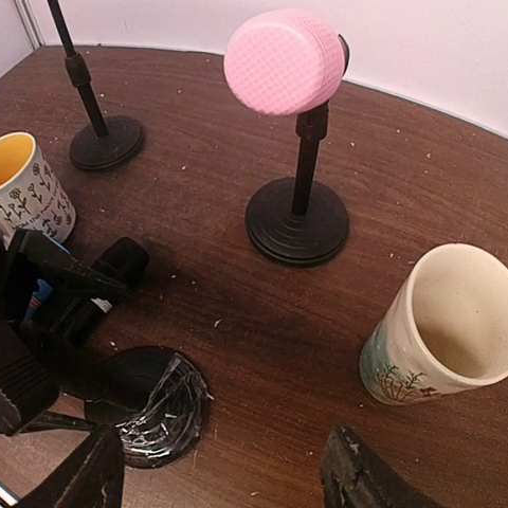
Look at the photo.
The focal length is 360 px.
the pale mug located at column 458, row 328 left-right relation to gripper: right
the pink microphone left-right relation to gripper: right
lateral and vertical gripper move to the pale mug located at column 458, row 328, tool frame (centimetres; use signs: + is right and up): (18.8, -6.2)
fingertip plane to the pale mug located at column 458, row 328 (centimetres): 12.7
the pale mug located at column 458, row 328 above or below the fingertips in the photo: above
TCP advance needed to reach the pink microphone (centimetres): 5.9
